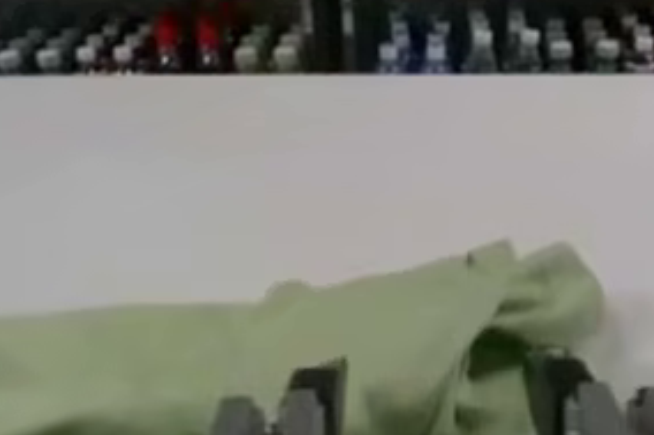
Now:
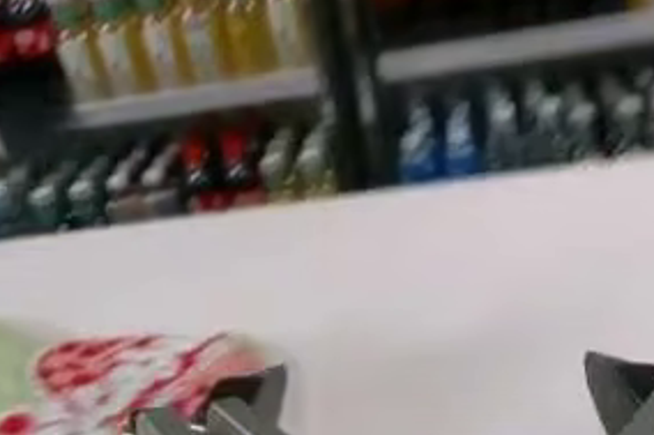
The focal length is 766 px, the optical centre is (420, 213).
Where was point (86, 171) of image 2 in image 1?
[54, 40]
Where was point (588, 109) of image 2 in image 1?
[568, 45]
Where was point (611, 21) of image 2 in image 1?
out of view
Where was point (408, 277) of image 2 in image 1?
[354, 155]
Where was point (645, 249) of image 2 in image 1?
[587, 158]
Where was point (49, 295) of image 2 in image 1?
out of view
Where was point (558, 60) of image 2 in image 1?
out of view
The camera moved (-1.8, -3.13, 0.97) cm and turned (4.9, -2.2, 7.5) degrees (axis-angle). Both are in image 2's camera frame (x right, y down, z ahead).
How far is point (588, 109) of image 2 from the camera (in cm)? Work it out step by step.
In image 1: (568, 45)
Lens distortion: small
Without the rotation = (568, 45) rotated by (-4.9, 2.2, -7.5) degrees = (577, 92)
Disparity in y = 92 - 109 = -17 px
Pixels from centre = 92 - 213 = -121 px
Depth = (focal length × move down - pixels from centre × move ahead) / disparity = (766 × (-3.13) - (-121) × 0.97) / (-17) = (-2397.58 - (-117.37)) / (-17) = -2280.21 / (-17) = 134.1 cm
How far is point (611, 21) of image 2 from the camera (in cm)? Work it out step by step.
In image 1: out of view, so can't triangulate
Depth ≈ 122.9 cm
